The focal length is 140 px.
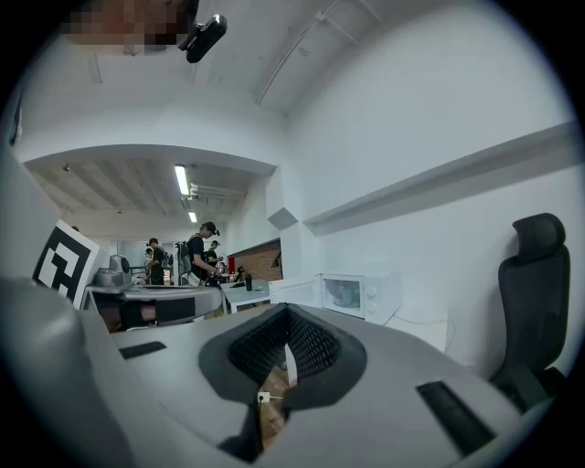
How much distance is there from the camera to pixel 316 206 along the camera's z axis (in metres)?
1.165

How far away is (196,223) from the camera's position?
5.037 m

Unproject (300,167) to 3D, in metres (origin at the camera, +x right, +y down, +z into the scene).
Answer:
(0.084, -0.689, 1.365)

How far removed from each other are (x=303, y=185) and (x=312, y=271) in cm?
84.4

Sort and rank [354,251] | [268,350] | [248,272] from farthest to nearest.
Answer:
[248,272] > [354,251] > [268,350]

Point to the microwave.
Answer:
[358, 295]

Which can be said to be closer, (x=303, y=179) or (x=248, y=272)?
(x=303, y=179)

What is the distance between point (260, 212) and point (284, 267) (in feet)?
4.301

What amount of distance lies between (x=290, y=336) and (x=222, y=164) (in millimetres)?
1648

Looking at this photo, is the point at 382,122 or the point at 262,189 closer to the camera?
the point at 382,122

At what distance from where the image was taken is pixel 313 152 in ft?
3.874

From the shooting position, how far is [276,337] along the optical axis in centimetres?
8.5

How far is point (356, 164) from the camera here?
828 millimetres

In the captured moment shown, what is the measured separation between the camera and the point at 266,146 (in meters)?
1.404

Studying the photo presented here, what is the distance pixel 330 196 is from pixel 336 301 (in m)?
0.766

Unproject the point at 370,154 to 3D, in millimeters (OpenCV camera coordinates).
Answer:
(494, -500, 732)

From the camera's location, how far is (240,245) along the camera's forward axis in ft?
11.869

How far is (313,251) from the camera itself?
1.348m
